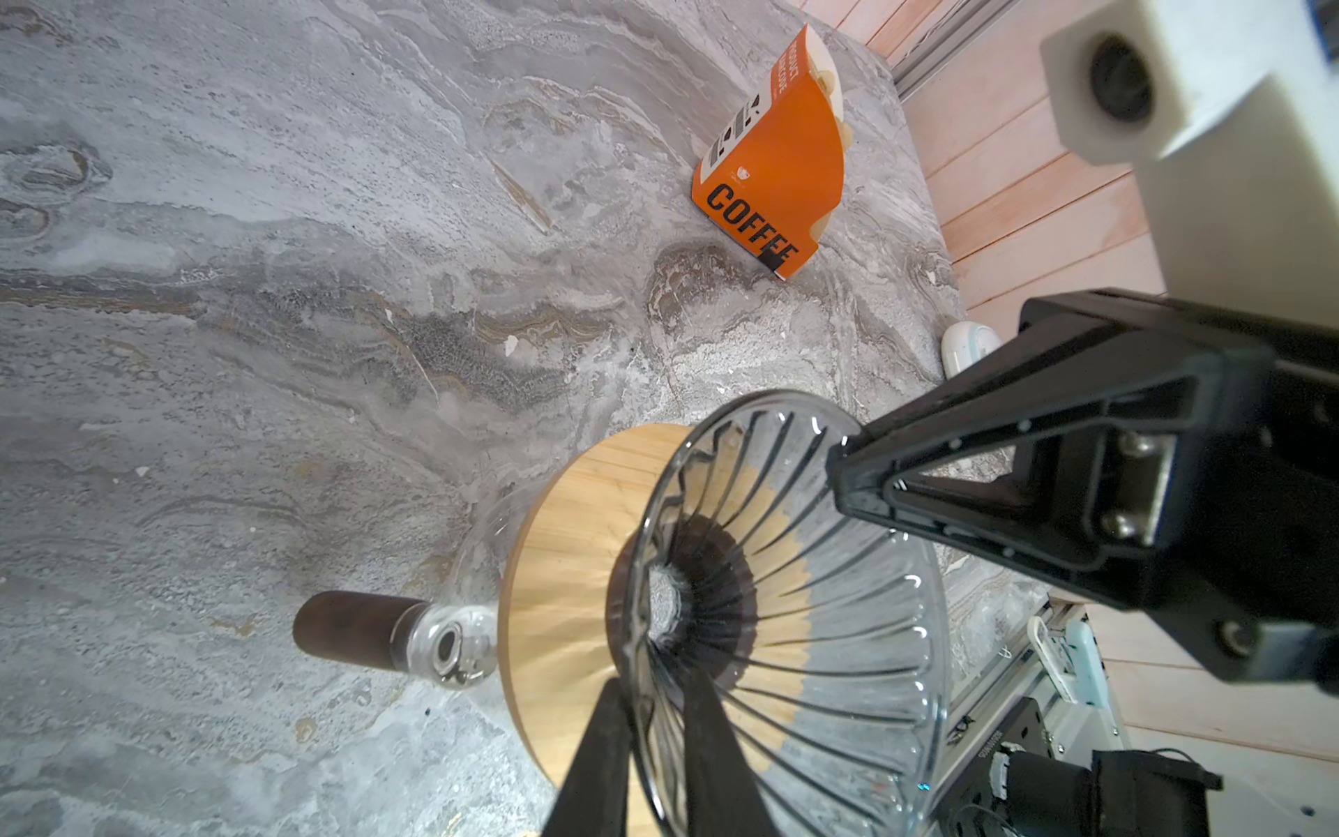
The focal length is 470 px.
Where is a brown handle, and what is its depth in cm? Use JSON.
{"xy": [356, 629], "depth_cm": 15.2}
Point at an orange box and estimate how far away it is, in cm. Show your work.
Position in the image: (769, 176)
Edges: (740, 108), (842, 189)
Span in pixels = √((842 − 740)² + (189 − 108)²) = 130 px
True span ≈ 9.2 cm
Distance = focal length × true span / span in pixels = 470 × 9.2 / 130 = 33.3 cm
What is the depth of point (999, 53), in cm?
60.9
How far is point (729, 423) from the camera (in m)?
0.118
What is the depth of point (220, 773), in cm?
17.7
